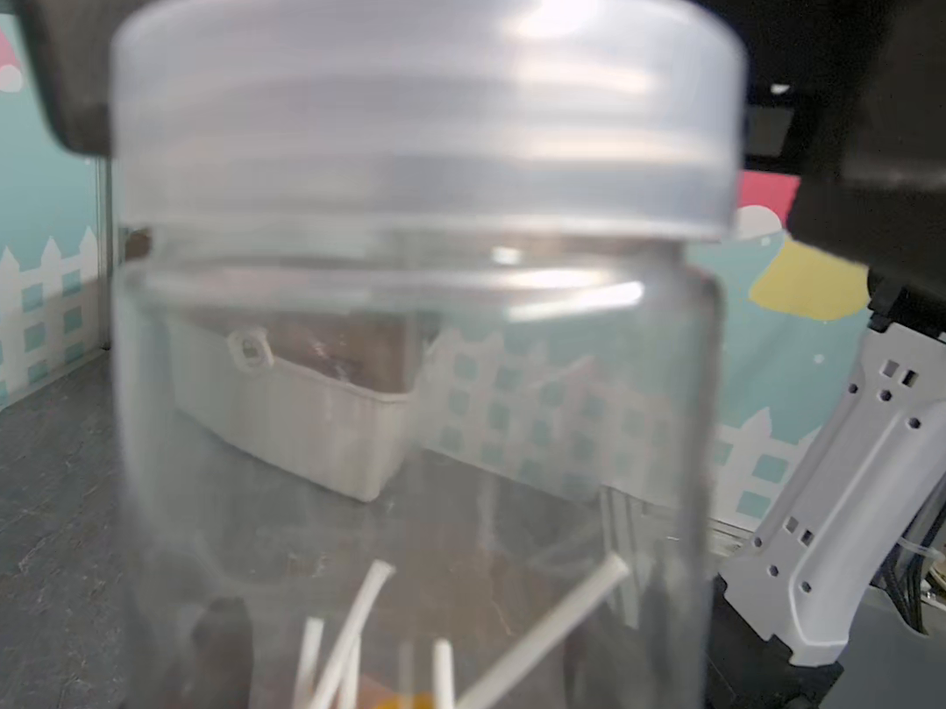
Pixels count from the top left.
1. How much should the hand move in the plane normal to the approach direction to point right at the jar near <406, 463>?
0.0 cm right, 5.3 cm up
2. Find the depth of the jar near <406, 463>.
5.1 cm
